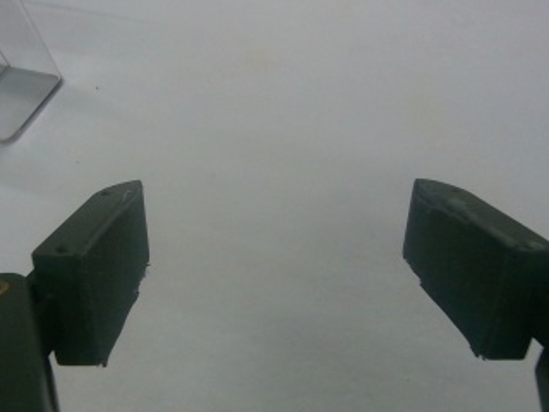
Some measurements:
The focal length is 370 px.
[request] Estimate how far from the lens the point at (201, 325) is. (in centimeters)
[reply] about 14.8 centimeters
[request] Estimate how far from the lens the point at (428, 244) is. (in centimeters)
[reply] about 9.1 centimeters
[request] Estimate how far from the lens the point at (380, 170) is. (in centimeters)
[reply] about 19.1 centimeters
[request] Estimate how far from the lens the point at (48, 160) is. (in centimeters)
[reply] about 19.0 centimeters
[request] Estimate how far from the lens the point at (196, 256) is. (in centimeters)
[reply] about 16.4 centimeters
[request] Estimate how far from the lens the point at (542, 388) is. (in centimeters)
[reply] about 6.7 centimeters
